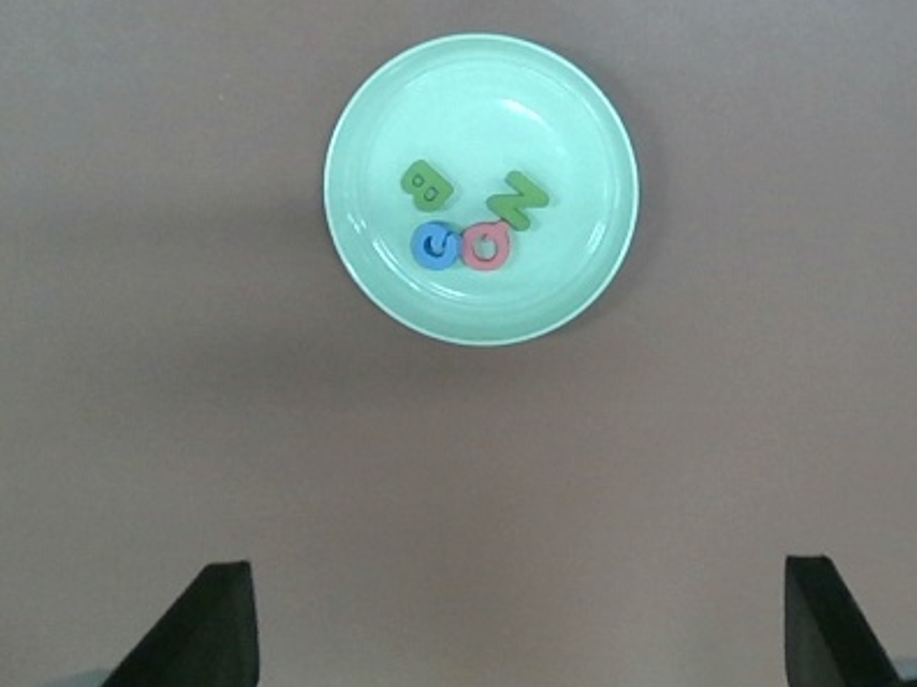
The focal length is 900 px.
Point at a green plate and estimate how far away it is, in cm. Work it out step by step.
Pixel: (478, 181)
Endpoints: (325, 189), (637, 189)
Span in pixels = 637 - 325 = 312 px
Physical span ~ 19.7 cm
Distance from the camera = focal length * physical span / span in pixels = 900 * 19.7 / 312 = 56.8 cm
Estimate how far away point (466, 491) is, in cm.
63.1
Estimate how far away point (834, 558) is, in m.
0.635
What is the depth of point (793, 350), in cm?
60.7
